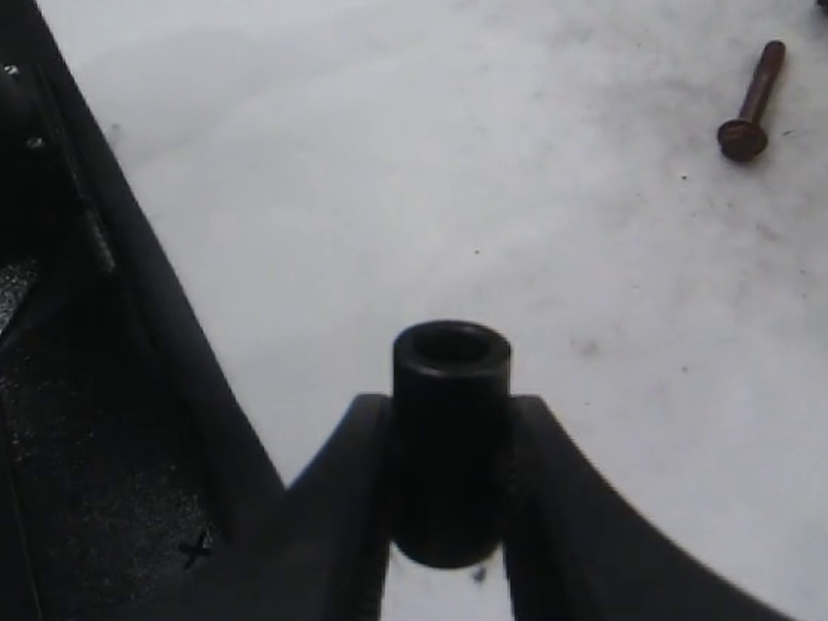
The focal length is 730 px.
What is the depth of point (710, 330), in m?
0.279
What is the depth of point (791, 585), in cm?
22.7
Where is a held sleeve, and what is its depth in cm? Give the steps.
Pixel: (451, 436)
Edges: (451, 321), (451, 568)
Apparent span = 568 − 321 = 247 px
Actual span ≈ 3.7 cm
Distance from the camera = focal length × actual span ÷ apparent span = 730 × 3.7 ÷ 247 = 10.9 cm
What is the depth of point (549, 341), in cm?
28.6
